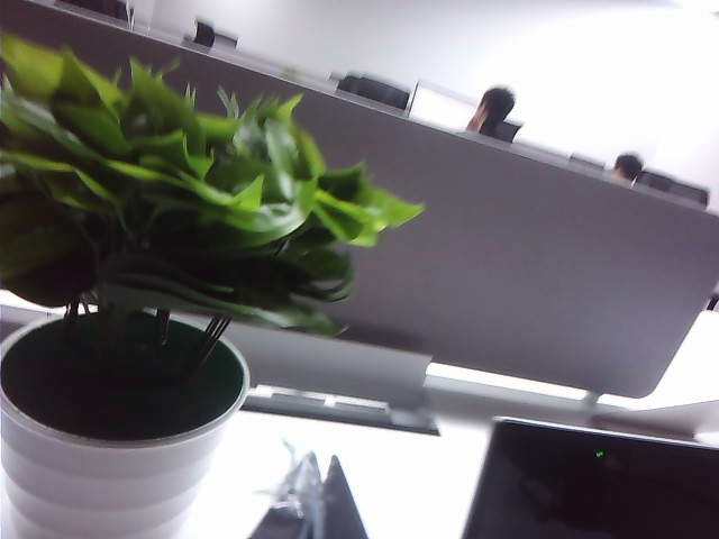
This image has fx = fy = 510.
1. Please find the distance between the laptop at (555, 482) and the gripper's fingertips. Measure in m. Return JSON.
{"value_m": 0.217}
2. Would the potted plant remain out ahead of the end effector after it moves 0.3 m forward? Return JSON.
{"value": false}
3. left or right to line up w/ the potted plant? Return JSON.
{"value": "left"}
